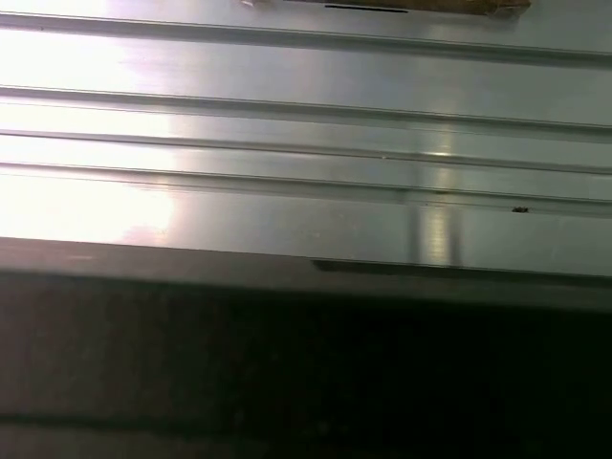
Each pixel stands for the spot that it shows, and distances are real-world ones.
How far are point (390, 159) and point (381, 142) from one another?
0.010m

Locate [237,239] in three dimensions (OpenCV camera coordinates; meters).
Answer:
(-0.036, 0.003, 0.207)

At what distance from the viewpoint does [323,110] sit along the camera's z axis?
0.204m

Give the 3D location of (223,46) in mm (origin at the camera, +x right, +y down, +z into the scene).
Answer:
(-43, -100, 202)

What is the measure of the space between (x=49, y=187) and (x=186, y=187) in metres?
0.074

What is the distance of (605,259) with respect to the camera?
20.8 centimetres

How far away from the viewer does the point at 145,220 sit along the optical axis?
0.206 m

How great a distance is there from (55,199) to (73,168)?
1.9 centimetres

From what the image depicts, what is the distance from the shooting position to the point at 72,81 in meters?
0.201

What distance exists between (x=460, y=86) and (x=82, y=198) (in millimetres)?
213

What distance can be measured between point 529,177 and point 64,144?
253mm

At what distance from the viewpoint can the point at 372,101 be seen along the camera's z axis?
0.203 m

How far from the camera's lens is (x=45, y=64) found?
201mm

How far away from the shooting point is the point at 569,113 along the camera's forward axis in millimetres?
204

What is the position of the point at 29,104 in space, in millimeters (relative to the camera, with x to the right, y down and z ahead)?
(-149, -70, 203)

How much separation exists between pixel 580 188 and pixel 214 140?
201mm

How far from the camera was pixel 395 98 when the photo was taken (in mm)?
203

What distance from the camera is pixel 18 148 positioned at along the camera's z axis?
202 millimetres
